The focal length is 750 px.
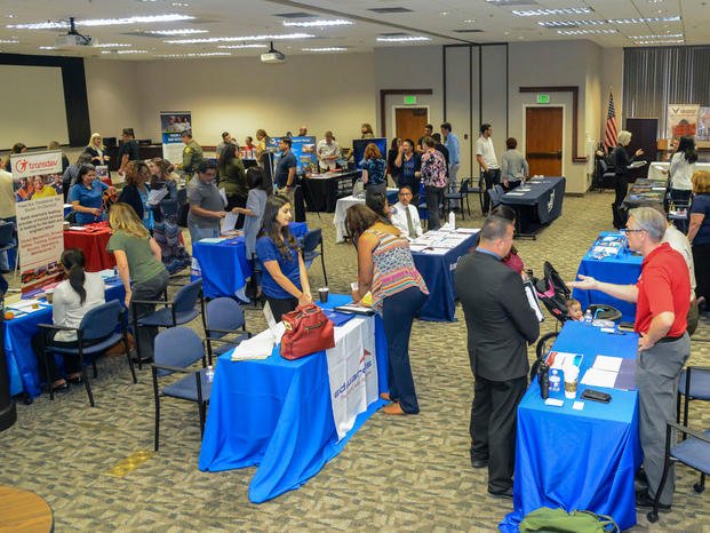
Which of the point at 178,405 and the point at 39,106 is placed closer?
the point at 178,405

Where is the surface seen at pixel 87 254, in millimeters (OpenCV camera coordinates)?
(-3118, -140, 8773)

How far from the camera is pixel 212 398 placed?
14.8 feet

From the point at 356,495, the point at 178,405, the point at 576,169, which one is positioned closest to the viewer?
the point at 356,495

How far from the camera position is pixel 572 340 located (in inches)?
177

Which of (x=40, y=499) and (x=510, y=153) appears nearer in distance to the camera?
(x=40, y=499)

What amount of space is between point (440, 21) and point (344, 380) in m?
7.79

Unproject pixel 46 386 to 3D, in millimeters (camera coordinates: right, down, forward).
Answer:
(-2474, 958, 6035)

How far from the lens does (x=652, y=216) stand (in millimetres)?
3793

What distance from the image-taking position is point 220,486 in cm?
445

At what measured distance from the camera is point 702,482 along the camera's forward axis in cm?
415

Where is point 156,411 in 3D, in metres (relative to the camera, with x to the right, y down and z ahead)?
(-1.33, 0.97, 5.05)

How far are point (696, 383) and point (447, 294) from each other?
3216mm

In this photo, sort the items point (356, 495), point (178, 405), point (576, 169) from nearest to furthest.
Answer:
1. point (356, 495)
2. point (178, 405)
3. point (576, 169)

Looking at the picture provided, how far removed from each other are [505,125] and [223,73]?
8.24m

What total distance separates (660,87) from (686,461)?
1738cm

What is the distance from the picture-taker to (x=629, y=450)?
3477 millimetres

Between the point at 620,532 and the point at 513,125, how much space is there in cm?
1377

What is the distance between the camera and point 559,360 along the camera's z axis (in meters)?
4.12

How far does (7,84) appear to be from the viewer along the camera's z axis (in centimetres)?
1773

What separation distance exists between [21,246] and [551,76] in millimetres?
12350

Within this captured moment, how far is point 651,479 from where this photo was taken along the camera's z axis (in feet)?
12.7

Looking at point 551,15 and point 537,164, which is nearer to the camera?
point 551,15
